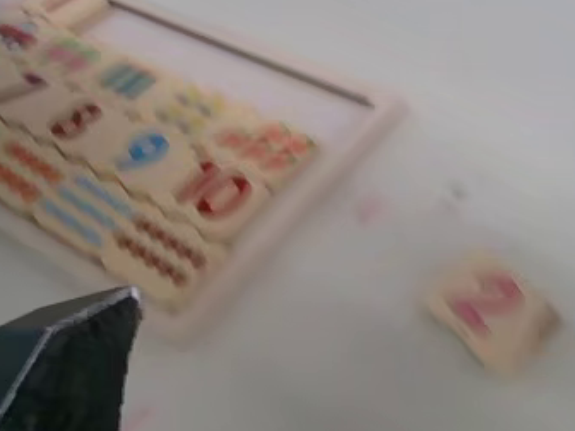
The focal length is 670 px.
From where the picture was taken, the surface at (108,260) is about 21.9 cm away.
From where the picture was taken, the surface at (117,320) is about 9.4 cm away.
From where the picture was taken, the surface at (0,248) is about 23.1 cm away.
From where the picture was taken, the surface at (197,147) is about 24.8 cm away.
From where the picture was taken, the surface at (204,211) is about 22.8 cm away.
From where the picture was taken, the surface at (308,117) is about 25.5 cm away.
